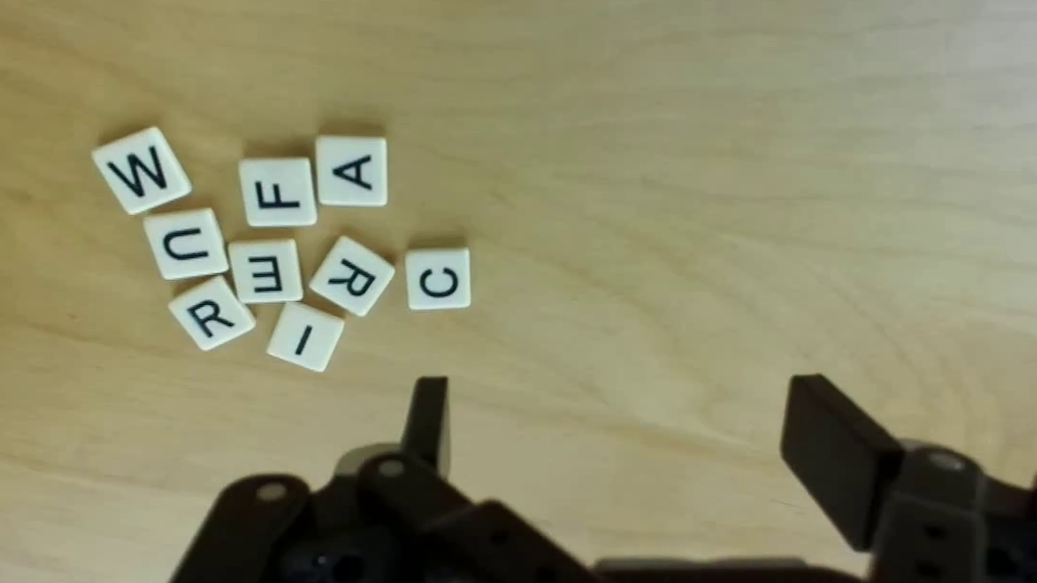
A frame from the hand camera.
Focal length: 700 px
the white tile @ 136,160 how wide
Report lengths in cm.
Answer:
Roughly 2.0 centimeters.
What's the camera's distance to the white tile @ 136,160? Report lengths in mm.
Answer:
It's about 184 millimeters away.
